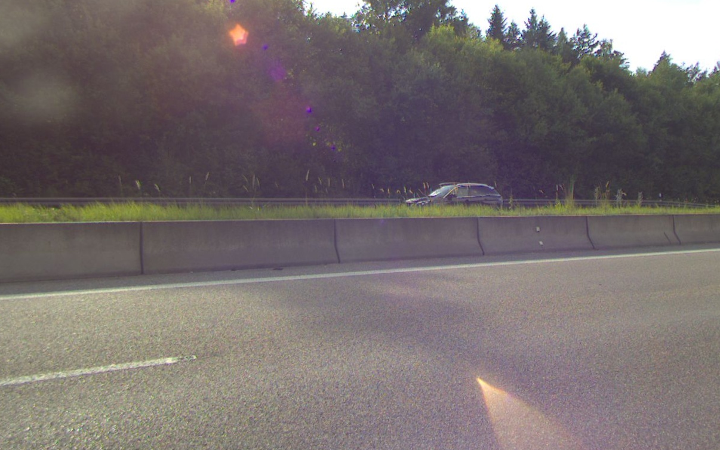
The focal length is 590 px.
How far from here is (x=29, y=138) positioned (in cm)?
2704

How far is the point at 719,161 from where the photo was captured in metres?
57.5

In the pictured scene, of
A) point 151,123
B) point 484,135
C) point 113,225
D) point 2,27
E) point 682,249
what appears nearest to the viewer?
point 113,225

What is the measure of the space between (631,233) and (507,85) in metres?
30.9

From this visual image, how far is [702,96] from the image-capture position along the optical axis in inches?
2203

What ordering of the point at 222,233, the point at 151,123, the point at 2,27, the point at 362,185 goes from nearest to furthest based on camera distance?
the point at 222,233
the point at 2,27
the point at 151,123
the point at 362,185

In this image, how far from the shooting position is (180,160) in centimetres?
3116

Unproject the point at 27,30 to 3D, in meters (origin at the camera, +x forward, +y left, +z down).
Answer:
(26.13, 15.11, -8.47)

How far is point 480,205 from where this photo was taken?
13.6 meters

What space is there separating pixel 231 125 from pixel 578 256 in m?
24.8

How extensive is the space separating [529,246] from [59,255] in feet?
31.5

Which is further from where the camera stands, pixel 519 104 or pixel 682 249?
pixel 519 104

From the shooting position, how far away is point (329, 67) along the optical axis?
3616 centimetres

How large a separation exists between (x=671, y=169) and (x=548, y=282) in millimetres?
49316

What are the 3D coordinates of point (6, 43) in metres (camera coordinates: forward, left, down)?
(26.25, 16.08, -7.96)

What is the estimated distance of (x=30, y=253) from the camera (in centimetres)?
867

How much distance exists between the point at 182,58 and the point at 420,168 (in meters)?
16.4

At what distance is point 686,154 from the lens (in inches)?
2054

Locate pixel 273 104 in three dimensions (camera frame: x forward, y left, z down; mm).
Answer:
(33254, 4973, -6650)

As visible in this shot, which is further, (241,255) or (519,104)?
(519,104)

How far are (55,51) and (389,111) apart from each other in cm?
1919

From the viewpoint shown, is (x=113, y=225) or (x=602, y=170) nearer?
(x=113, y=225)

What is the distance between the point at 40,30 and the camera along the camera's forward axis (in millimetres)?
26582
